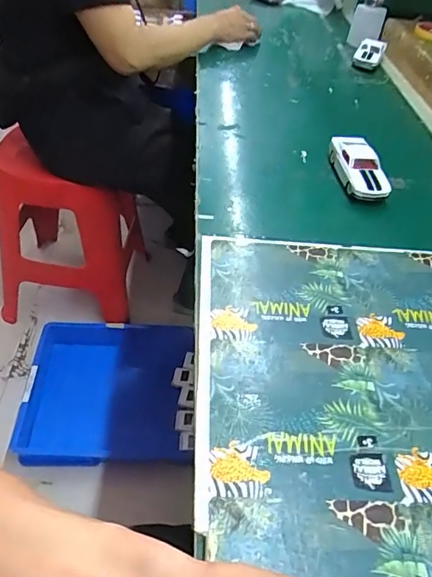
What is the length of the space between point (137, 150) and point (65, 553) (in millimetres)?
899

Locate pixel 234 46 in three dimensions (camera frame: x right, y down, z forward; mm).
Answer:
(37, -496, 928)

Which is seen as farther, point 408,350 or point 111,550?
point 408,350

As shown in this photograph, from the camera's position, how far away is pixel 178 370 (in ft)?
4.016

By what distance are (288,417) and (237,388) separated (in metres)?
0.048

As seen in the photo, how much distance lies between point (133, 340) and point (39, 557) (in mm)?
1024

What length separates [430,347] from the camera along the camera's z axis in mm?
429

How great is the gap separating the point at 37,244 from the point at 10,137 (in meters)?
0.640

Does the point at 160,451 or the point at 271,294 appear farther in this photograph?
the point at 160,451

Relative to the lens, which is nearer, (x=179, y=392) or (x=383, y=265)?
(x=383, y=265)

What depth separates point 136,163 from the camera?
102.7 cm

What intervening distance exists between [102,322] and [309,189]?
2.681ft

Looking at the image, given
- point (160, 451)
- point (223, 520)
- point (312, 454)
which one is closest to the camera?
point (223, 520)

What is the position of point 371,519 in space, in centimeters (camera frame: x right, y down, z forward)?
(11.0, 16.3, 32.0)

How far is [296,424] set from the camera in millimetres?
364

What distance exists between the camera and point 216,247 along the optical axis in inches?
20.12

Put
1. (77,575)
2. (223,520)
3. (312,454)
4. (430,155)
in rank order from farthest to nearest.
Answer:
(430,155), (312,454), (223,520), (77,575)

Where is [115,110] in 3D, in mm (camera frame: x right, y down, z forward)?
(-214, -378, 963)

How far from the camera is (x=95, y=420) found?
3.895ft

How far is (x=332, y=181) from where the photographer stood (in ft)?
2.008

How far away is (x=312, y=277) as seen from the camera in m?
0.483

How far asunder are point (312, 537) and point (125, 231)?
52.49 inches

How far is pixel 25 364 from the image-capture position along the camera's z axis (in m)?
1.245
